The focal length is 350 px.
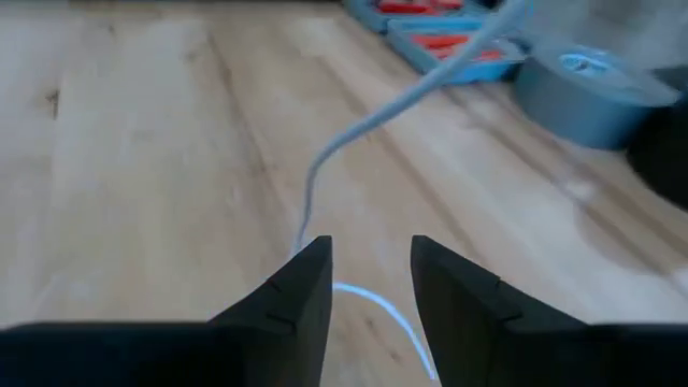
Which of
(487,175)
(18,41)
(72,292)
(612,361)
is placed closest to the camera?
(612,361)

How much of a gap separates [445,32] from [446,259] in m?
0.436

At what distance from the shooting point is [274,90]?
32.7 cm

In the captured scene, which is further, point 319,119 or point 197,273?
point 319,119

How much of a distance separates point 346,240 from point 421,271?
0.409 ft

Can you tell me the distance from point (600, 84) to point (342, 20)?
0.319m

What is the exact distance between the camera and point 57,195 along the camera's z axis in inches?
8.20

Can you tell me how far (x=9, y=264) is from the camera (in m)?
0.174

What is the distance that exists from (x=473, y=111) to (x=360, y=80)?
12.2 cm

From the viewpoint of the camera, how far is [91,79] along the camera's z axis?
297mm

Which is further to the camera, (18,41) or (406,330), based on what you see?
(18,41)

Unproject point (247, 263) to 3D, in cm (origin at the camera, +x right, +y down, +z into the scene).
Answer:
(-5.4, 4.2, 19.5)

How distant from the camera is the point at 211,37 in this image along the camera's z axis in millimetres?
387

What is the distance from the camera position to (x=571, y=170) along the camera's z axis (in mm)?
306

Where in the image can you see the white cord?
(309, 187)

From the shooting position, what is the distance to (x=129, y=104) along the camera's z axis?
0.280 meters

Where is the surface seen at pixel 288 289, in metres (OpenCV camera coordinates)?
(-0.010, 0.019, 0.067)

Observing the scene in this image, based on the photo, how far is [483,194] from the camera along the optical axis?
266mm
